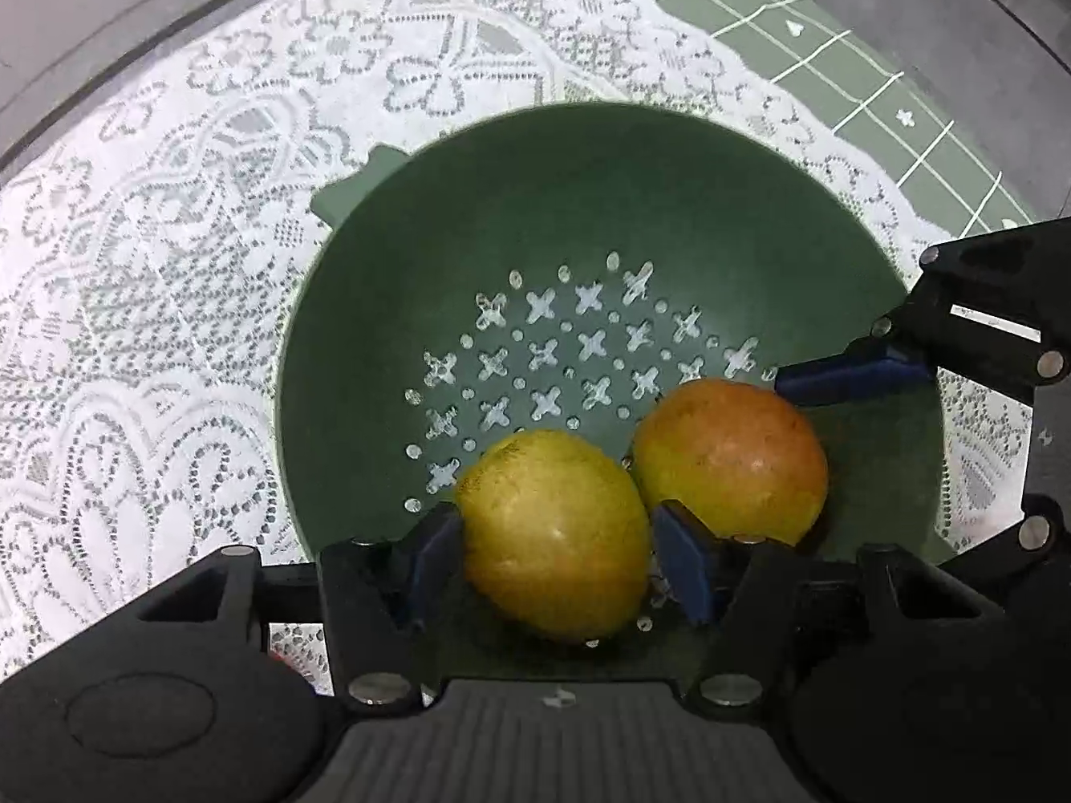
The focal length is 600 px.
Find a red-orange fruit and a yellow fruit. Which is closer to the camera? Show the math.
Red-orange fruit: pixel (732, 459), depth ≈ 17.7 cm
Yellow fruit: pixel (555, 535), depth ≈ 14.9 cm
Compare the depths: 14.9 < 17.7
Closer: yellow fruit
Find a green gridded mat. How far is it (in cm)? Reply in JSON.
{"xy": [836, 22], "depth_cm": 34.8}
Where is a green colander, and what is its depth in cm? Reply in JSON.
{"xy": [716, 198], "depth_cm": 21.0}
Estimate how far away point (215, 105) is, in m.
0.282
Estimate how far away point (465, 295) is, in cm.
23.1
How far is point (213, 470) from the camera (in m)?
0.217
